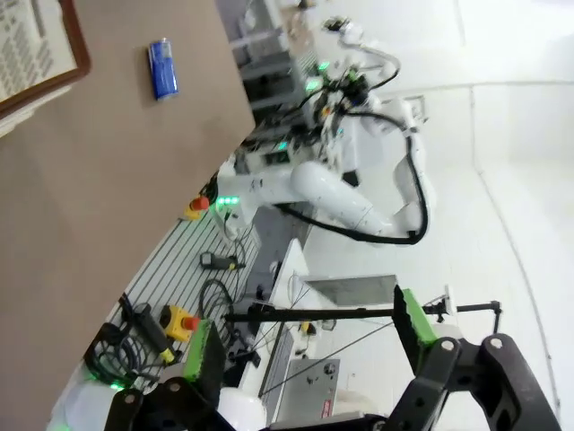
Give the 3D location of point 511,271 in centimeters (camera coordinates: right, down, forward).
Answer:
(194.4, 36.5, 241.9)

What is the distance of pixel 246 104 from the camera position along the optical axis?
3.507 feet

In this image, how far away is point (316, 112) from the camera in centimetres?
278.1

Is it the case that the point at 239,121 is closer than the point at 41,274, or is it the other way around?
the point at 41,274

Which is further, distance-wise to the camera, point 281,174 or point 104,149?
point 281,174

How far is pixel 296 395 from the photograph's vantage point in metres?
1.16

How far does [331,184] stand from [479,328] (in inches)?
72.99

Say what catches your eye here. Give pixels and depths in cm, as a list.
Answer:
- blue can (161, 67): 59.9 cm

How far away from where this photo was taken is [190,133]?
756mm

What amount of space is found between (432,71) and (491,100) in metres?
0.86

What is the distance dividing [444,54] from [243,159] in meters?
2.78

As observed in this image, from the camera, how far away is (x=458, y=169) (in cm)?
400.2

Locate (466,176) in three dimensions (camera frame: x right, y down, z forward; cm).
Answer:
(228.5, -71.1, 381.1)

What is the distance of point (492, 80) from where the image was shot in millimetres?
3231

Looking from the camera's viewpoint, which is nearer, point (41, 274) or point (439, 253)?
point (41, 274)

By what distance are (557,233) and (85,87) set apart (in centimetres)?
363.9

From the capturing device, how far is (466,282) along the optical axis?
2546 mm

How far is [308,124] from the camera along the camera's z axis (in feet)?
8.93
